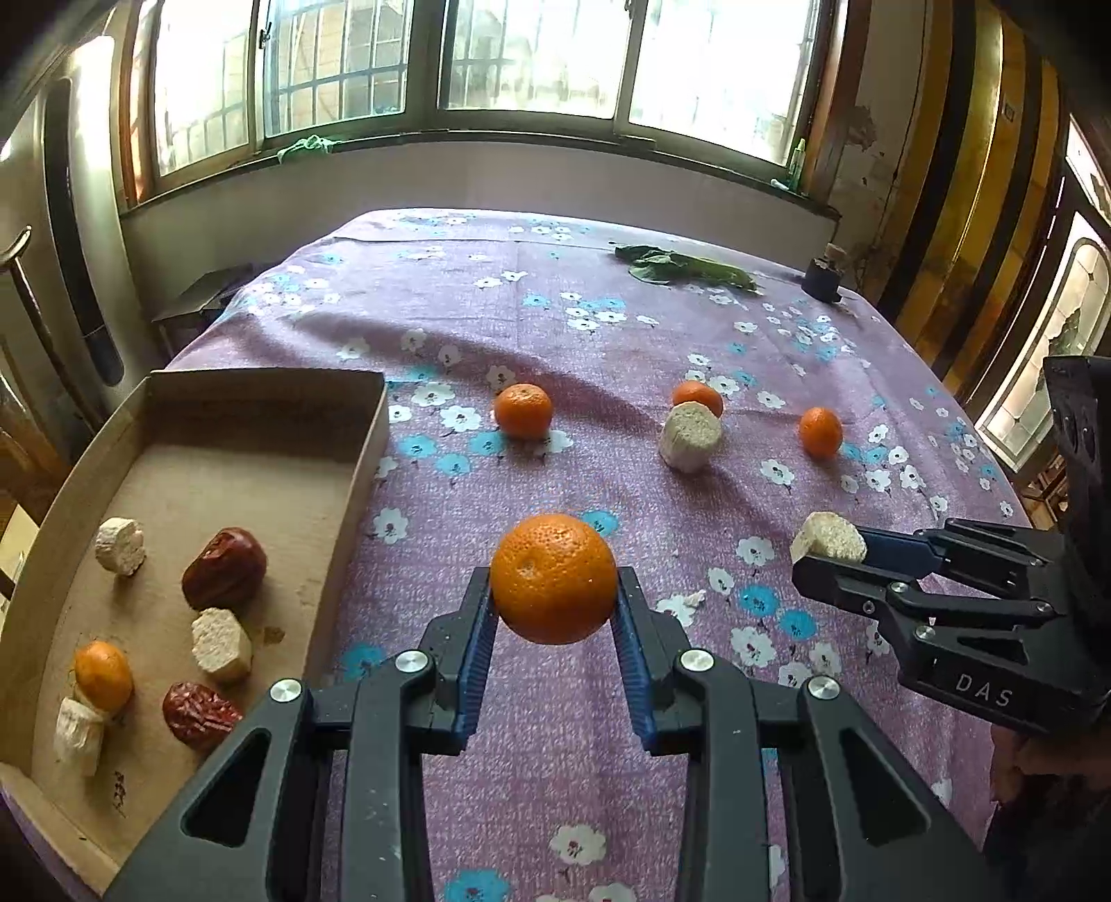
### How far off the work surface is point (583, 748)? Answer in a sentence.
Measured up from the work surface, point (583, 748) is at 0.000 m.

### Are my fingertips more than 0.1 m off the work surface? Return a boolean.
false

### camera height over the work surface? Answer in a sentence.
The camera is 0.177 m above the work surface.

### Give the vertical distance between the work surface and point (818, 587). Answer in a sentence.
Relative to the work surface, the height of point (818, 587) is 0.050 m.

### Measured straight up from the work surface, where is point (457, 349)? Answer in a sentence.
Measured up from the work surface, point (457, 349) is at 0.015 m.

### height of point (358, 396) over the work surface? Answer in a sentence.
Relative to the work surface, the height of point (358, 396) is 0.025 m.

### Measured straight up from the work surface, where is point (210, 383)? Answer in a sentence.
Relative to the work surface, the height of point (210, 383) is 0.034 m.

